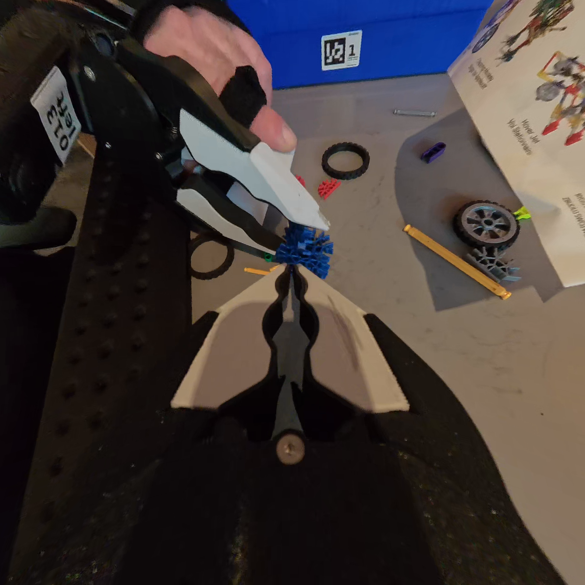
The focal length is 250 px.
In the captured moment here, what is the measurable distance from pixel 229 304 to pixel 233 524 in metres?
0.070

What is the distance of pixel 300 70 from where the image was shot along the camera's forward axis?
27.9 centimetres

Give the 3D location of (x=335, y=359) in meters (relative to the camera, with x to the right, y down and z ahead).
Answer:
(0.014, 0.021, 0.077)

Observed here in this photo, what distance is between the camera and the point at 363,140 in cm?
25.1

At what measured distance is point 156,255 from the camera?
0.194 m

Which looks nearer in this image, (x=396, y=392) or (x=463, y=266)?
(x=396, y=392)

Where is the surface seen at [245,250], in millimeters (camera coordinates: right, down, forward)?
(-41, -36, 215)

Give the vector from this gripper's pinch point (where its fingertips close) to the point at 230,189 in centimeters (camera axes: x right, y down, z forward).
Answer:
(-4.9, -6.5, 3.9)

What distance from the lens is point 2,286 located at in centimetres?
21.8

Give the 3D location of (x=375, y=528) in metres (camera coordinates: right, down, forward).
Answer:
(0.014, 0.040, 0.041)

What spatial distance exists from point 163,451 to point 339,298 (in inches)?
3.05

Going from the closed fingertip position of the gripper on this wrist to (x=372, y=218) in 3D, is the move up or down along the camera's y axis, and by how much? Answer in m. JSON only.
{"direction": "up", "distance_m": 0.050}

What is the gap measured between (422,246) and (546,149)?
0.097m

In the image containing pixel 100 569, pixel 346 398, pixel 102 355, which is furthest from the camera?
pixel 102 355

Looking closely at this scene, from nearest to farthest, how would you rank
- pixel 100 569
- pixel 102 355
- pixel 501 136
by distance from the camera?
pixel 100 569 → pixel 501 136 → pixel 102 355

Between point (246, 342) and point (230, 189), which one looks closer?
point (246, 342)

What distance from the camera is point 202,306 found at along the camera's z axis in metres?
0.199

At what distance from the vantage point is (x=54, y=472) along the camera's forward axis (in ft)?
0.476

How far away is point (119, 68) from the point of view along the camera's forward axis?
4.67 inches

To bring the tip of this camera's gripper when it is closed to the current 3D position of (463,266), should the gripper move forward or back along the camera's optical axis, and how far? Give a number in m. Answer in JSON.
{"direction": "forward", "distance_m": 0.030}

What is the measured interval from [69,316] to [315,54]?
0.344m

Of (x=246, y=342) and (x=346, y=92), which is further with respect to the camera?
(x=346, y=92)

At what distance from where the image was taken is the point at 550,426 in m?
0.144

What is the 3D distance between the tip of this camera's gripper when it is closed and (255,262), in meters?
0.067

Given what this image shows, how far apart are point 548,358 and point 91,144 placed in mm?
906

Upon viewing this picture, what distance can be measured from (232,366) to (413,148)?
269mm

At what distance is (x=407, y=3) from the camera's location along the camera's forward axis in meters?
0.224
